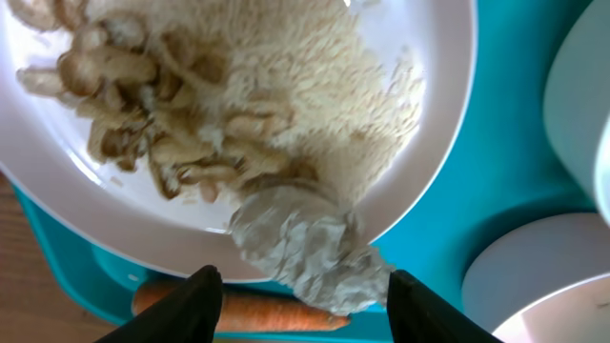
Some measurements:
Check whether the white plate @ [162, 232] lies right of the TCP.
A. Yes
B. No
B
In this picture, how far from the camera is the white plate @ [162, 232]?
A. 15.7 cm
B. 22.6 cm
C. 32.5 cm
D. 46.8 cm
A
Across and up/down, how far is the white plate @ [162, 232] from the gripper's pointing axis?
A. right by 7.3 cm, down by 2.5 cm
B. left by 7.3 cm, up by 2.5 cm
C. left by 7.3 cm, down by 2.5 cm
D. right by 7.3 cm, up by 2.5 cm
C
